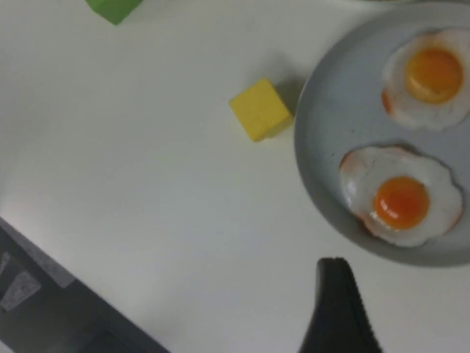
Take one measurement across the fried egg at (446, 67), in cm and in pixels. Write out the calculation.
Actual size ≈ 7.0 cm
Endpoints: (444, 128), (448, 29)
Apparent size = √((448 - 444)² + (128 - 29)²) = 99 px
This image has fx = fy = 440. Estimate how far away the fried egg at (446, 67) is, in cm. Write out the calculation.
Distance from the camera = focal length × actual size / apparent size = 440 × 7.0 / 99 = 31.1 cm
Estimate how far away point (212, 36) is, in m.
0.369
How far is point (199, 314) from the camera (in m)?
0.369
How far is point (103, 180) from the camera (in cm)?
39.0
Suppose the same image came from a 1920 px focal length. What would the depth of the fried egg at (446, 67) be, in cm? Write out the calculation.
Distance from the camera = focal length × actual size / apparent size = 1920 × 7.0 / 99 = 135.8 cm
